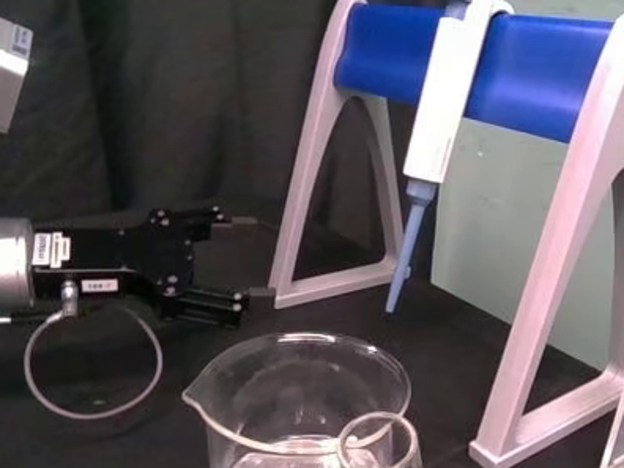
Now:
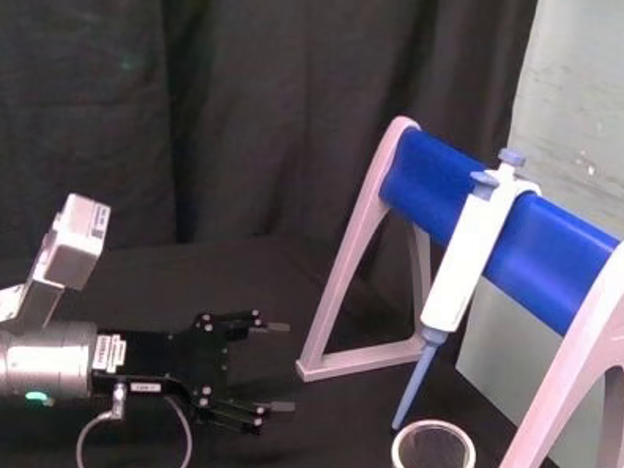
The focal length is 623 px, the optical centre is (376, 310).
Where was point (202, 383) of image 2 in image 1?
[166, 273]
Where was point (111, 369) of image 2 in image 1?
[55, 265]
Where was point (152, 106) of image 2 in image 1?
[68, 51]
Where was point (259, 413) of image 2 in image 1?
[236, 299]
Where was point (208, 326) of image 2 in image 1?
[165, 221]
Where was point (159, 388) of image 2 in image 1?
[116, 286]
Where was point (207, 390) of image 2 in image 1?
[173, 278]
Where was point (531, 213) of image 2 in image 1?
[510, 32]
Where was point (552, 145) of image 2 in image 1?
hidden
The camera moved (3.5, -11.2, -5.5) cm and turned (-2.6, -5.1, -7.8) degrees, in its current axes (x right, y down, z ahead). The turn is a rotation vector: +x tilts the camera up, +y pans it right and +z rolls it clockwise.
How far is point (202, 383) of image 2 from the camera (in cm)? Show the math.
In image 1: (166, 273)
Lens distortion: small
Without the rotation = (166, 273) rotated by (2.6, 5.1, 7.8) degrees = (234, 222)
Shift in y = 222 - 383 = -161 px
Pixels from centre = 222 - 310 = -88 px
Depth = (focal length * move down - pixels from centre * move ahead) / shift = (623 * (-11.2) - (-88) * (-5.5)) / (-161) = (-6977.6 - 484) / (-161) = -7461.6 / (-161) = 46.3 cm
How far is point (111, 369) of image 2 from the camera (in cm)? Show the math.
In image 1: (55, 265)
Lens distortion: small
Without the rotation = (55, 265) rotated by (2.6, 5.1, 7.8) degrees = (131, 201)
Shift in y = 201 - 369 = -168 px
Pixels from centre = 201 - 310 = -109 px
Depth = (focal length * move down - pixels from centre * move ahead) / shift = (623 * (-11.2) - (-109) * (-5.5)) / (-168) = (-6977.6 - 599.5) / (-168) = -7577.1 / (-168) = 45.1 cm
